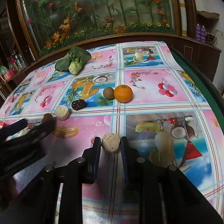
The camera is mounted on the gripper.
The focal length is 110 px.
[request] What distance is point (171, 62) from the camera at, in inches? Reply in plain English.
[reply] Point (171, 62) is at a depth of 10.5 in.
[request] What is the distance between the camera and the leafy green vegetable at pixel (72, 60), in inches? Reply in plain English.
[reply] The leafy green vegetable at pixel (72, 60) has a depth from the camera of 11.2 in.
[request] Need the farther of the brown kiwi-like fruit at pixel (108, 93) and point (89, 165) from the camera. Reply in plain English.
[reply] In this photo, of the brown kiwi-like fruit at pixel (108, 93) and point (89, 165), the more distant one is the brown kiwi-like fruit at pixel (108, 93).
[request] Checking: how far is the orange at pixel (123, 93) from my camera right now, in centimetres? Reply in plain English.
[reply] Measured from the camera, the orange at pixel (123, 93) is 16.7 cm away.
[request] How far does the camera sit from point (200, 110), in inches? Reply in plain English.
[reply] From the viewpoint of this photo, point (200, 110) is 5.4 in away.
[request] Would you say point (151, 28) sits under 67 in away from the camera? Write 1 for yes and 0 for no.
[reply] 1
